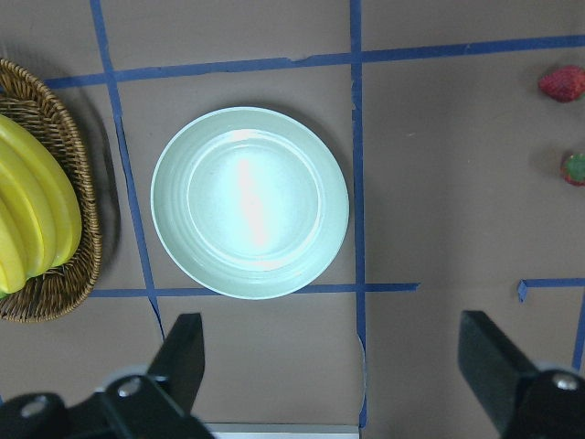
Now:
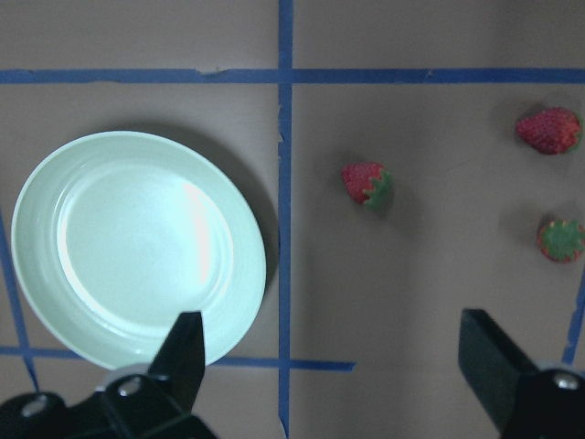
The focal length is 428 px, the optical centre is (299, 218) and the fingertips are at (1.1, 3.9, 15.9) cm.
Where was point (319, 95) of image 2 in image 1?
[383, 70]
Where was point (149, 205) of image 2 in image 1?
[254, 166]
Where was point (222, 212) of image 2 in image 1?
[314, 166]
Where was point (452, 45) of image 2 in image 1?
[485, 23]
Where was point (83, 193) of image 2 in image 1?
[202, 161]
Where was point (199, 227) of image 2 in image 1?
[294, 180]
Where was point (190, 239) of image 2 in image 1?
[287, 190]
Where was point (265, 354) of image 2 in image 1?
[344, 281]
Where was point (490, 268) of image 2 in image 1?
[524, 197]
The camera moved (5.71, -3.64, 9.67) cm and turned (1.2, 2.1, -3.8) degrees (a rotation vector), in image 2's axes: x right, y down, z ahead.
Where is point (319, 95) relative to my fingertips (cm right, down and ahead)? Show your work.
Match in image 1: (383, 70)
Lens distortion: small
Corrected for the turn = (383, 70) rotated by (-1.2, -2.1, 3.8) degrees = (375, 86)
Disparity in x = 375 - 319 = 56 px
Pixels from centre = 375 - 299 = 76 px
Depth = (focal length * move right - pixels from centre * move ahead) / disparity = (428 * 5.71 - 76 * 9.67) / 56 = (2443.88 - 734.92) / 56 = 1708.96 / 56 = 30.5 cm
Right of the camera = (x - centre x) * depth / focal length = (319 - 299) * 30.5 / 428 = 1.4 cm
Down from the camera = (y - centre y) * depth / focal length = (95 - 218) * 30.5 / 428 = -8.8 cm
From the fingertips = (right, down, depth) - fingertips = (1.4, -8.8, 30.5) - (1.1, 3.9, 15.9) = (0.3, -12.7, 14.6) cm
Between the fingers? no
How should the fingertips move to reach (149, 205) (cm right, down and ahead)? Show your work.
Match in image 1: (254, 166)
Lens distortion: small
Corrected for the turn = (254, 166) rotated by (-1.2, -2.1, 3.8) degrees = (241, 171)
Disparity in x = 241 - 149 = 92 px
Pixels from centre = 241 - 299 = -58 px
Depth = (focal length * move right - pixels from centre * move ahead) / disparity = (428 * 5.71 - (-58) * 9.67) / 92 = (2443.88 - (-560.86)) / 92 = 3004.74 / 92 = 32.7 cm
Right of the camera = (x - centre x) * depth / focal length = (149 - 299) * 32.7 / 428 = -11.5 cm
Down from the camera = (y - centre y) * depth / focal length = (205 - 218) * 32.7 / 428 = -1.0 cm
From the fingertips = (right, down, depth) - fingertips = (-11.5, -1.0, 32.7) - (1.1, 3.9, 15.9) = (-12.6, -4.9, 16.8) cm
Between the fingers? no
